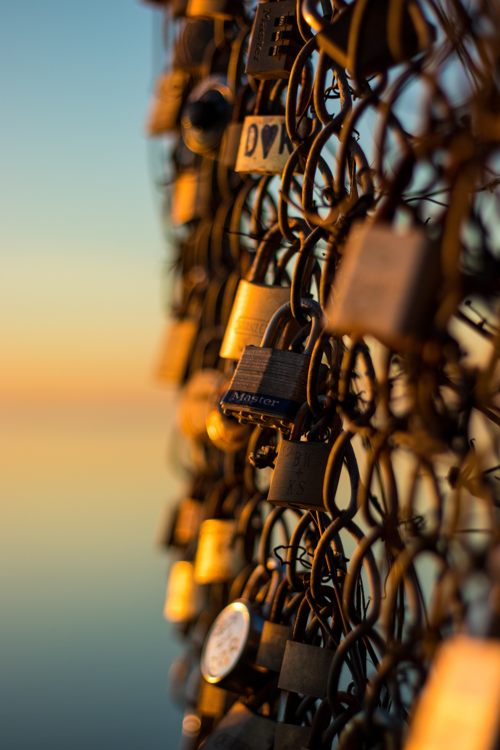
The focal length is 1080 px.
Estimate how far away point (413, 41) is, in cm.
35.1
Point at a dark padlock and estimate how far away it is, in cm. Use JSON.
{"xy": [273, 376], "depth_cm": 45.7}
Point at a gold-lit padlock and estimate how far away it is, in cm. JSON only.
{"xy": [218, 552], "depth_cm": 66.4}
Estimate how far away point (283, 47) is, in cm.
49.0
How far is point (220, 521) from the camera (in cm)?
66.9
